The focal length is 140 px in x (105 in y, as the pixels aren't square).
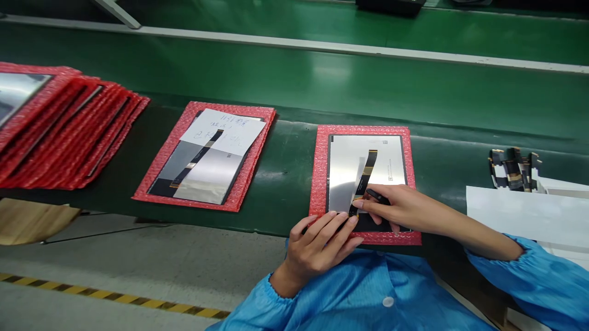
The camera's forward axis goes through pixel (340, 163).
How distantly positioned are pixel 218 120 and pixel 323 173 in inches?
10.74

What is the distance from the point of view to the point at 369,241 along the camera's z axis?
0.241m

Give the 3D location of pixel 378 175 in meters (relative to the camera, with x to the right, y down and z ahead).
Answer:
(0.071, 0.029, 0.270)

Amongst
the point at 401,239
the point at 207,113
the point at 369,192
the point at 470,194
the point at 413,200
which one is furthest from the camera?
the point at 207,113

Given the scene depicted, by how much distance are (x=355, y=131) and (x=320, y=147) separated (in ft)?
0.277

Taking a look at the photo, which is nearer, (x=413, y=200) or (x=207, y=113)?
(x=413, y=200)

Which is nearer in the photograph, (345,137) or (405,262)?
(345,137)

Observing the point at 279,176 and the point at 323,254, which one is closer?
the point at 323,254

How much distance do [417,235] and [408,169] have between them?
153 millimetres

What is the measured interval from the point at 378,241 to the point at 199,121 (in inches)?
18.72

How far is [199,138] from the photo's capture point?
0.975 feet

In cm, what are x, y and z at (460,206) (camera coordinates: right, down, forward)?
(22.6, 10.4, 26.9)

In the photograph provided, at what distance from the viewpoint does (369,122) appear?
0.322 meters

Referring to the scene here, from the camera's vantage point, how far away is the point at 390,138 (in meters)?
0.292

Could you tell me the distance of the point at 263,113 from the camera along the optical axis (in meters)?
0.311

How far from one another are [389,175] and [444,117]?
23.8 cm

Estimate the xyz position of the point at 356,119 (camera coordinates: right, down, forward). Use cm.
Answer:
(3.7, -13.7, 32.7)

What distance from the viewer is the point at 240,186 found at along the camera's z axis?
0.881 ft

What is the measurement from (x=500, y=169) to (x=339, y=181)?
0.324 m

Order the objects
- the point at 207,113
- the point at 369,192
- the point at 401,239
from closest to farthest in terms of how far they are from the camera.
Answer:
the point at 369,192
the point at 401,239
the point at 207,113

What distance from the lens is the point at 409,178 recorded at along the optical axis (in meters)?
0.275

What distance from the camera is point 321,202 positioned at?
25.8 centimetres

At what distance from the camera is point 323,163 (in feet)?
0.916
